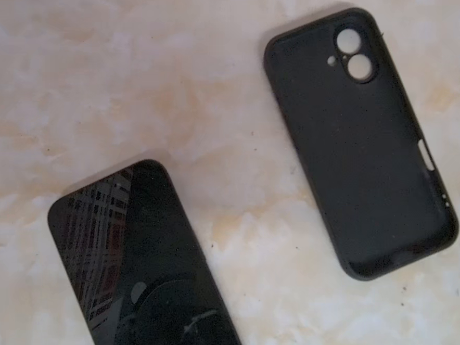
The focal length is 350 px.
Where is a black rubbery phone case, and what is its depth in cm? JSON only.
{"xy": [383, 201], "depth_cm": 21.4}
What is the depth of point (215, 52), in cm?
22.4
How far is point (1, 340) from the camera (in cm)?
19.4
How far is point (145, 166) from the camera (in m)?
0.202
